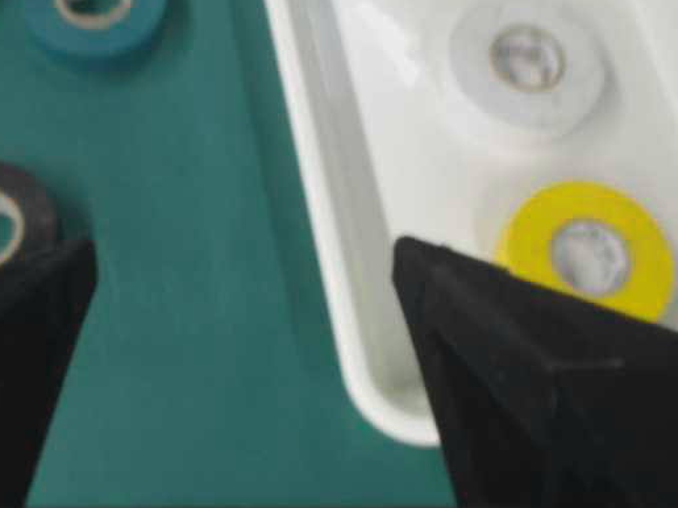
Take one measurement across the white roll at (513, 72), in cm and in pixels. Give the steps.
Real span ≈ 7.6 cm
Edges: (451, 76), (604, 67)
Span in pixels = √((604 − 451)² + (76 − 67)²) = 153 px
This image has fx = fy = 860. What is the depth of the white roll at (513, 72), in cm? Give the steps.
Depth = focal length × real span ÷ span in pixels = 860 × 7.6 ÷ 153 = 42.7 cm
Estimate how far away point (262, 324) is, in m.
0.38
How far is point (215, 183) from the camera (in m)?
0.40
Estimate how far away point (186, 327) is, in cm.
37.4
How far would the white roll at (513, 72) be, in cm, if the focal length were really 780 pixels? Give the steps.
Depth = focal length × real span ÷ span in pixels = 780 × 7.6 ÷ 153 = 38.7 cm
